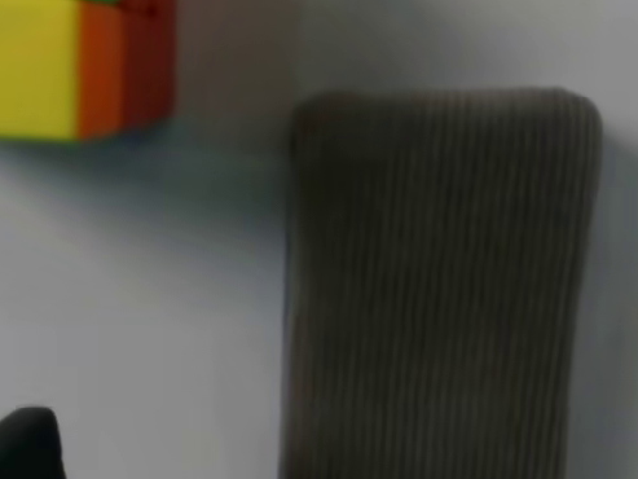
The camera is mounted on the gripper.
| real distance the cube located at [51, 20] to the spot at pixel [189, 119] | 6.2 centimeters |
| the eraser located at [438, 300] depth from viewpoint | 16.0 centimeters |
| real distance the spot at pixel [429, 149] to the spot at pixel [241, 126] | 4.4 centimeters |
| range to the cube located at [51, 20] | 11.1 centimeters |
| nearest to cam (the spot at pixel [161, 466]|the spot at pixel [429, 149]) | the spot at pixel [429, 149] |
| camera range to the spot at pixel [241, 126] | 17.3 centimeters |
